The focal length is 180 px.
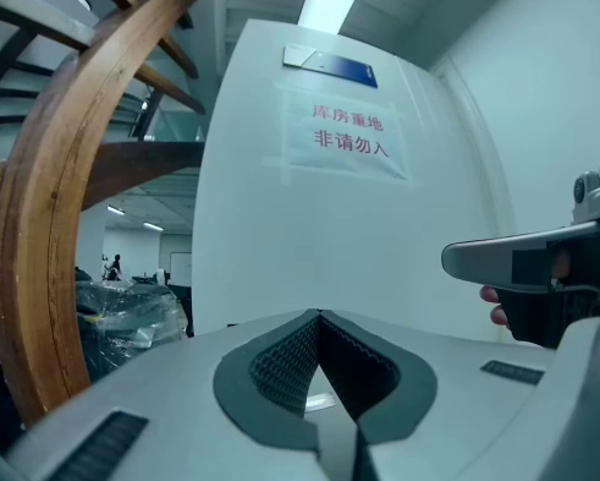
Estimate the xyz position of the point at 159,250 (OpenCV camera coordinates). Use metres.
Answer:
(-3.308, 0.290, 3.867)

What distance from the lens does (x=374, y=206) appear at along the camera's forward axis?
13.82 inches

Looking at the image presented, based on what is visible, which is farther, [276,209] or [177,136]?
[177,136]

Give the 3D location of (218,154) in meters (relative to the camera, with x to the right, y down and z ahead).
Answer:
(-0.150, -0.151, 0.300)

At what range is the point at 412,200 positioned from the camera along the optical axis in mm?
375

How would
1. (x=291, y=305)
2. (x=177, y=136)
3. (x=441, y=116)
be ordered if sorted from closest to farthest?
(x=291, y=305) < (x=441, y=116) < (x=177, y=136)

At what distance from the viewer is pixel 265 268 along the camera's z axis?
0.299 m

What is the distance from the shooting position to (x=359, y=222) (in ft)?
1.116

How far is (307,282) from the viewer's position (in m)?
0.309

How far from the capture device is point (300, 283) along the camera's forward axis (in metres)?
0.307

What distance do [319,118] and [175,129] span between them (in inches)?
109.46

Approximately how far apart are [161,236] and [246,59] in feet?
15.560

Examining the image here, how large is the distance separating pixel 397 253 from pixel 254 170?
0.323 meters

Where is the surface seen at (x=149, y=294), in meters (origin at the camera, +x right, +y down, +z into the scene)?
(-0.741, 0.278, 0.782)

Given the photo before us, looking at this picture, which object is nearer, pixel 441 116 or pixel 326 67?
pixel 326 67

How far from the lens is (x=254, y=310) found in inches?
11.35

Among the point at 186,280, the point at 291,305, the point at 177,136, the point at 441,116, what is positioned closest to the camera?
the point at 291,305

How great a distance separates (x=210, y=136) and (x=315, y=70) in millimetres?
327

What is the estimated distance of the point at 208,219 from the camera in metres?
0.287

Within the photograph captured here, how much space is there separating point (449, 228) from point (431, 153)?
8.62 inches

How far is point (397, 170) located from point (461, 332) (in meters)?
0.464

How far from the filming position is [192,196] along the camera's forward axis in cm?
308.6

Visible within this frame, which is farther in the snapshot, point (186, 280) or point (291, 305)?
point (186, 280)
